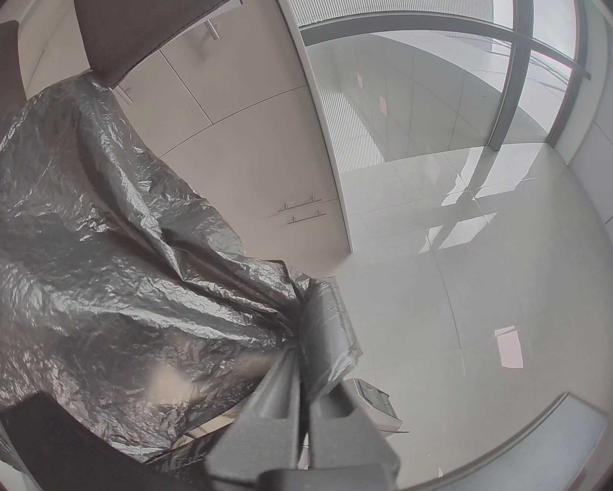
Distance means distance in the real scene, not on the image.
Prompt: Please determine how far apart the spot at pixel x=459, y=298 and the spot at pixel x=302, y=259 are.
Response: Roughly 80.7 cm

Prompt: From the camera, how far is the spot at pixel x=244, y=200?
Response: Roughly 59.4 cm

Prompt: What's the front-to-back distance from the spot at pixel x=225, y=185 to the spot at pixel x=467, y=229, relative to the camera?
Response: Roughly 30.0 cm

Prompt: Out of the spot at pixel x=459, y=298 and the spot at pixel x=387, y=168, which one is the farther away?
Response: The spot at pixel x=387, y=168

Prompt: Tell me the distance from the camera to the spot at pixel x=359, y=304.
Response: Roughly 85.5 cm

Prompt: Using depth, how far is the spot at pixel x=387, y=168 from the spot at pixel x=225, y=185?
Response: Roughly 103.8 cm

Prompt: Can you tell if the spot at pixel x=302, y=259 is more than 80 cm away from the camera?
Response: Yes

